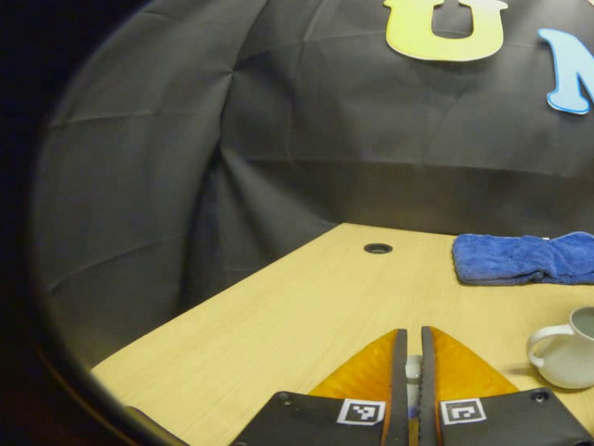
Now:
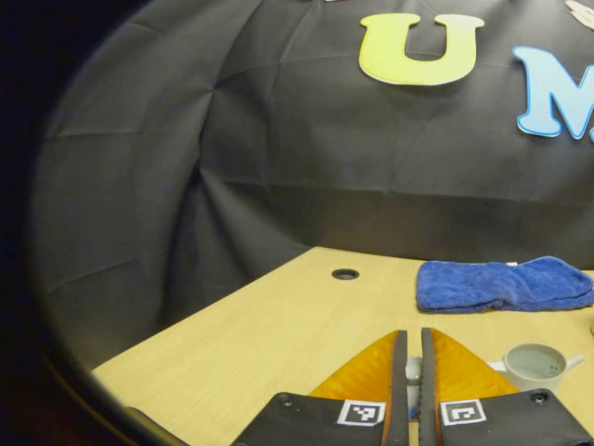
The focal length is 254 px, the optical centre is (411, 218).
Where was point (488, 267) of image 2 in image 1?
[524, 240]
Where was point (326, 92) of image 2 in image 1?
[354, 67]
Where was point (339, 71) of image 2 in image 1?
[365, 48]
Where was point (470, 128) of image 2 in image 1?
[501, 103]
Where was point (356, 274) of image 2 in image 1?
[389, 248]
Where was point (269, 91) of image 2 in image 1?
[293, 69]
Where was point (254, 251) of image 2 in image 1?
[279, 229]
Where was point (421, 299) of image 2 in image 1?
[462, 270]
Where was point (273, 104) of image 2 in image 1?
[299, 81]
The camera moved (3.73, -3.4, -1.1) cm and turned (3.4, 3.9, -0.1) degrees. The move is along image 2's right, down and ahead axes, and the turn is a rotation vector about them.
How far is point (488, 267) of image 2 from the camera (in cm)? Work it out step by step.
In image 1: (524, 240)
Lens distortion: too large to triangulate
Depth ≈ 51.5 cm
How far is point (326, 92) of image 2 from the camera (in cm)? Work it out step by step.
In image 1: (354, 67)
Lens distortion: too large to triangulate
Depth ≈ 57.0 cm
